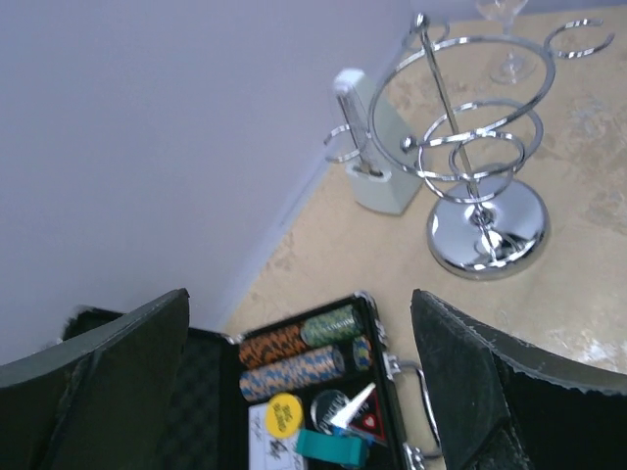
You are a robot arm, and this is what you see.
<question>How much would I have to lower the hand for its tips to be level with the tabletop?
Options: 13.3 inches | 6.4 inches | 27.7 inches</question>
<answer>13.3 inches</answer>
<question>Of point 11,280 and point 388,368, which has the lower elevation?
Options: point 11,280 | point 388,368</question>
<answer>point 388,368</answer>
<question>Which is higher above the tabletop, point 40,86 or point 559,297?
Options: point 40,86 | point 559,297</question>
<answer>point 40,86</answer>
